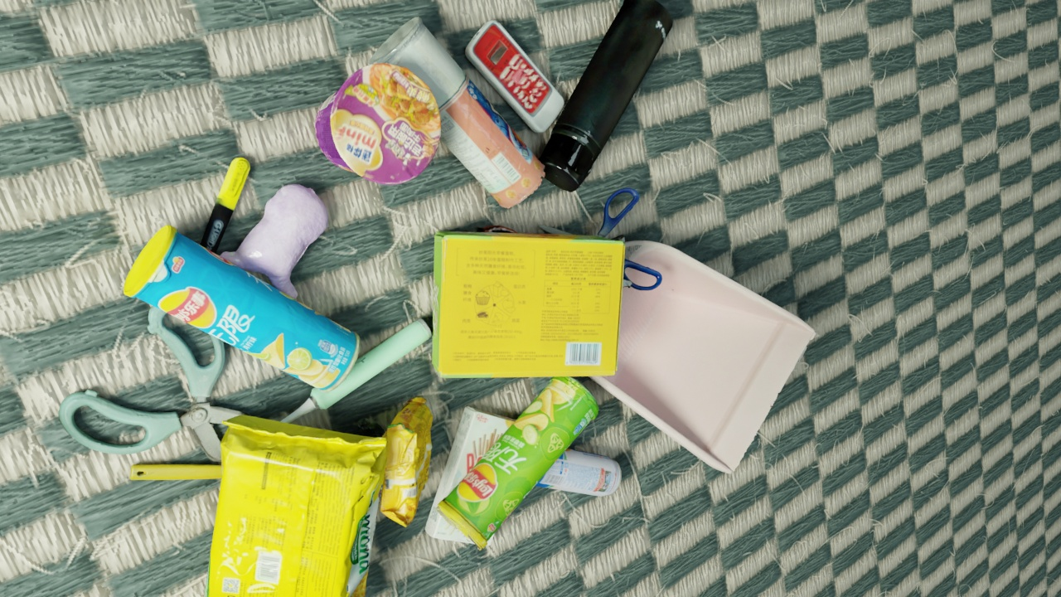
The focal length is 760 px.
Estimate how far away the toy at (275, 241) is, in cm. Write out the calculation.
Edges: (308, 188), (260, 273)
Actual size across the line of sight ≈ 9.7 cm
Size in the image = √((308 − 260)² + (273 − 188)²) = 98 px
Distance from the camera = focal length × actual size ÷ size in the image = 760 × 9.7 ÷ 98 = 75.2 cm
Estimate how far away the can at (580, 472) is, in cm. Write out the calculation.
Edges: (545, 472), (620, 483)
Actual size across the line of sight ≈ 9.7 cm
Size in the image = √((620 − 545)² + (483 − 472)²) = 76 px
Distance from the camera = focal length × actual size ÷ size in the image = 760 × 9.7 ÷ 76 = 97.0 cm
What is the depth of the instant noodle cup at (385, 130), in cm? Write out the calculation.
Edges: (314, 124), (440, 124)
Actual size across the line of sight ≈ 12.5 cm
Size in the image = 440 − 314 = 126 px
Distance from the camera = focal length × actual size ÷ size in the image = 760 × 12.5 ÷ 126 = 75.4 cm
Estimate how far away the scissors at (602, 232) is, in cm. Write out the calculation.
Edges: (610, 195), (655, 289)
Actual size across the line of sight ≈ 13.0 cm
Size in the image = √((655 − 610)² + (289 − 195)²) = 104 px
Distance from the camera = focal length × actual size ÷ size in the image = 760 × 13.0 ÷ 104 = 95.0 cm
